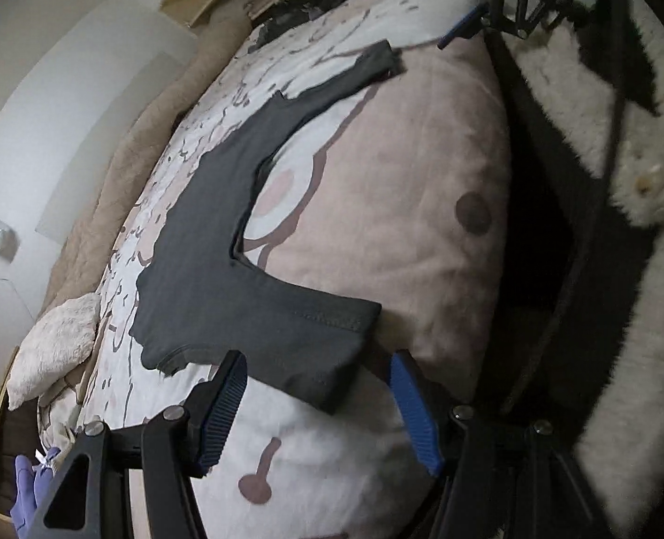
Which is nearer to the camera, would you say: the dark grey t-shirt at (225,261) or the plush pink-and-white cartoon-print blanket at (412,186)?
the plush pink-and-white cartoon-print blanket
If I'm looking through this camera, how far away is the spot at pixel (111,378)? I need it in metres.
0.380 m
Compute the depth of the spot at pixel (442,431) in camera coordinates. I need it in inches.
2.6 in
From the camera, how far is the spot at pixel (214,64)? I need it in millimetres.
994 mm
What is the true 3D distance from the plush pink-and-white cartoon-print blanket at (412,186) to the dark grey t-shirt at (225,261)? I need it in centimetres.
15.0 cm
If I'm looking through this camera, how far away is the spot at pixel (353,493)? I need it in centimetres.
9.4 cm
